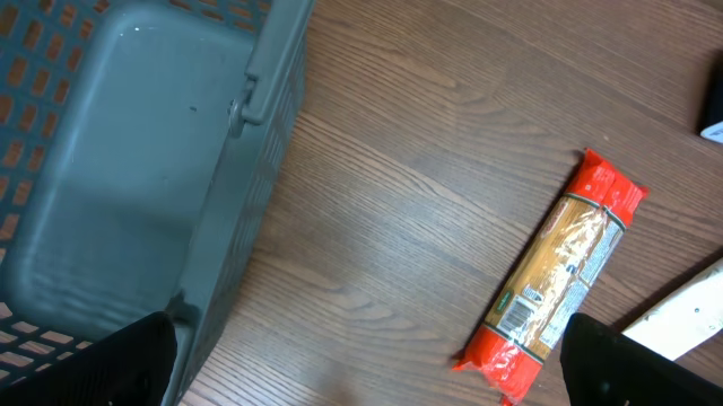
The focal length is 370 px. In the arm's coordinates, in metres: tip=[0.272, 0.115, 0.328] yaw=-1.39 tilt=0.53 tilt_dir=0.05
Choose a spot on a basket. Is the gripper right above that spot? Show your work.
Basket: at (151, 85)
Spot straight below the gripper: (339, 252)
Error right in the picture ~ -0.217 m
Error up in the picture ~ 0.188 m
Picture right, in the arm's axes = (cos(yaw), sin(yaw)) = (cos(-1.39), sin(-1.39)) = (0.180, -0.984)
Picture up, in the arm's axes = (-sin(yaw), cos(yaw)) = (0.984, 0.180)
Move = error right * picture right + error up * picture up = -0.217 * (0.180, -0.984) + 0.188 * (0.984, 0.180) = (0.146, 0.247) m
Target = tip + move = (0.272, 0.115) + (0.146, 0.247) = (0.418, 0.362) m
Distance to move = sqrt(0.146**2 + 0.247**2) = 0.287 m
Lined up (within 0.02 m)? 0.287 >= 0.02, so no
